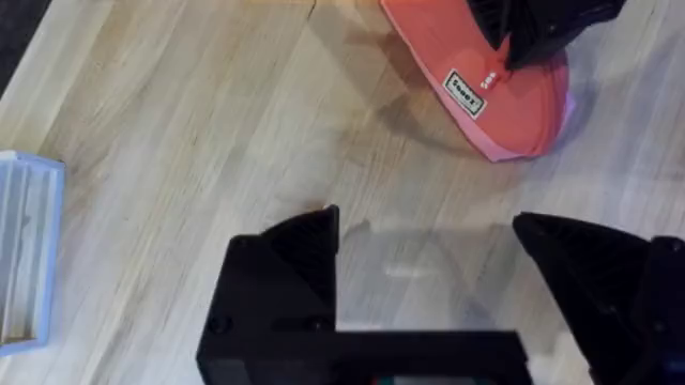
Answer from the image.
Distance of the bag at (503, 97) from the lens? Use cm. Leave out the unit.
25.7
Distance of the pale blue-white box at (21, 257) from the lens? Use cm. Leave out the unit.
37.0
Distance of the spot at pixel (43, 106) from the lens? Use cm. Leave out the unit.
43.4
